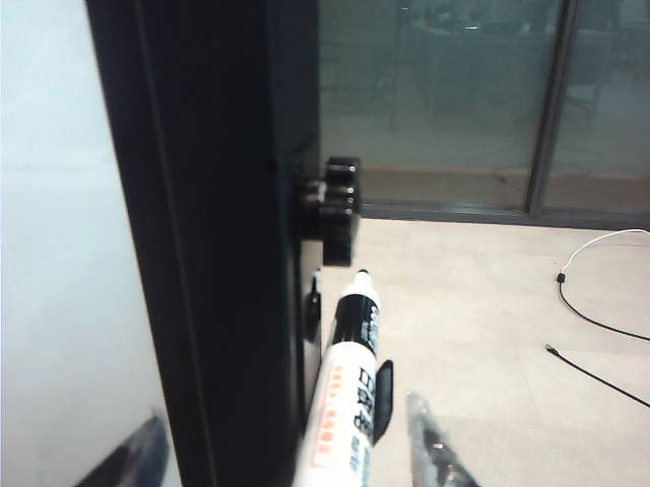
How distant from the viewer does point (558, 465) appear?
1041mm

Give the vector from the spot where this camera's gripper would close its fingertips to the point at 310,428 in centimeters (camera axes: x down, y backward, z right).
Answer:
(0.4, -0.6, 0.4)

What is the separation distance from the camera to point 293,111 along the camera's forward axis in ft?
0.252

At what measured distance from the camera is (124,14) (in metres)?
0.070

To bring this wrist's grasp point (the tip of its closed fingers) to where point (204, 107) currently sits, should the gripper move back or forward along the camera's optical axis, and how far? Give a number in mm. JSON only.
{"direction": "back", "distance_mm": 25}

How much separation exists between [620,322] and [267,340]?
1.764m

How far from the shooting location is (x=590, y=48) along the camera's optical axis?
184.9 cm

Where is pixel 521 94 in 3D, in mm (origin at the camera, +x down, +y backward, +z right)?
(-616, -1938, 796)

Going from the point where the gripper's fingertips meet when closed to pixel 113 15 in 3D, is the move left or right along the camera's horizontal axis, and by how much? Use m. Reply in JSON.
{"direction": "left", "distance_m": 0.025}

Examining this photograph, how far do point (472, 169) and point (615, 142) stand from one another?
1.956 ft

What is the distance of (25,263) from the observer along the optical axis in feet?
1.547

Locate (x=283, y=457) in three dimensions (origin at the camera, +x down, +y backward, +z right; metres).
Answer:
(0.048, -0.104, -0.011)

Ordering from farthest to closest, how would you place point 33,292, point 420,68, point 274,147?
point 420,68, point 33,292, point 274,147

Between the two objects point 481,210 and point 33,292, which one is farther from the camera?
point 481,210

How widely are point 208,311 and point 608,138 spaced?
2.294 metres

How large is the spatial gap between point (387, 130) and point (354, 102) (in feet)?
0.612

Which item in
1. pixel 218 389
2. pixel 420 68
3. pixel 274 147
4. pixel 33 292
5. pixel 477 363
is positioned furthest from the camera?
pixel 420 68

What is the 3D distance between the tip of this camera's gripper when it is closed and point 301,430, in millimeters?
11

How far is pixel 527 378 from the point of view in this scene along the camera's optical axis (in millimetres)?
1297

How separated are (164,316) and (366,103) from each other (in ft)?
6.602

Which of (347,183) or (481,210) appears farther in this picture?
(481,210)

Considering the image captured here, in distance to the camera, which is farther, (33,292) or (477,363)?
(477,363)

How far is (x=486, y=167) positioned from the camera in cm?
208.5

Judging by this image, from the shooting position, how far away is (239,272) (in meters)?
0.084

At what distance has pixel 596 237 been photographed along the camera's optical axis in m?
2.124

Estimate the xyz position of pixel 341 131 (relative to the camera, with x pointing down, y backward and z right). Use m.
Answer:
(-0.496, -2.066, 0.049)
